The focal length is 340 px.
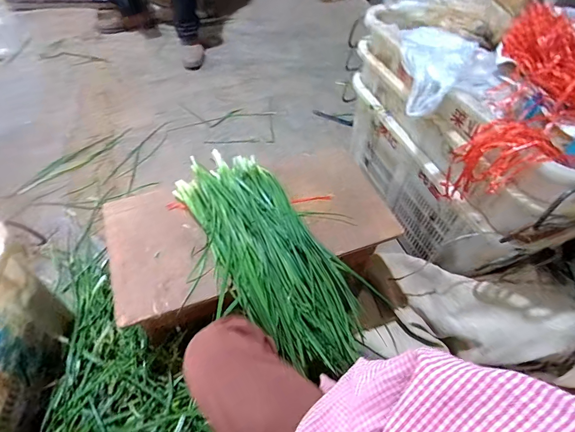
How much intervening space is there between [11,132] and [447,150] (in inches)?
57.94

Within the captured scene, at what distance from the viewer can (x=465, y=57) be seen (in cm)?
68.2

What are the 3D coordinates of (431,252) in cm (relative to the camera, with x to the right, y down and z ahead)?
(38.7, 9.8, 92.4)

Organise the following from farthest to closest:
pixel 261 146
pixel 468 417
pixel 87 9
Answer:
pixel 87 9
pixel 261 146
pixel 468 417

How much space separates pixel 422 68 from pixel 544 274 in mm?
529

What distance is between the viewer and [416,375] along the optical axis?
227mm

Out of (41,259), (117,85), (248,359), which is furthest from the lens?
(117,85)

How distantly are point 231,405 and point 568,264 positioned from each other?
30.08 inches

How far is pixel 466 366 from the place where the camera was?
0.721 ft

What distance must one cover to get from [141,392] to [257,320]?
0.29 m

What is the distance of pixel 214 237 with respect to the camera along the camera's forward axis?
66.7cm

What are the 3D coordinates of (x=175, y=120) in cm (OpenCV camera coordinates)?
(-44.7, -38.1, 138.2)

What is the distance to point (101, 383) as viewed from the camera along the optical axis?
2.208 feet

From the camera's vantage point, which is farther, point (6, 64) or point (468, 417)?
point (6, 64)

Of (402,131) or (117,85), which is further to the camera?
(117,85)

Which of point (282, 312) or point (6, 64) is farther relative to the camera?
point (6, 64)

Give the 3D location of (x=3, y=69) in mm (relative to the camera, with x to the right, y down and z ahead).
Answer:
(-1190, -615, 1443)

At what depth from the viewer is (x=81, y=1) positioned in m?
1.76

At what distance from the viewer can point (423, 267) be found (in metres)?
0.89

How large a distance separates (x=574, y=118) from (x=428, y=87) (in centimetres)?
29.8

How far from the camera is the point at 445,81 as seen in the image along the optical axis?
2.148ft

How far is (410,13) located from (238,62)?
92.4 cm

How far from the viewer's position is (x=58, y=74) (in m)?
1.48
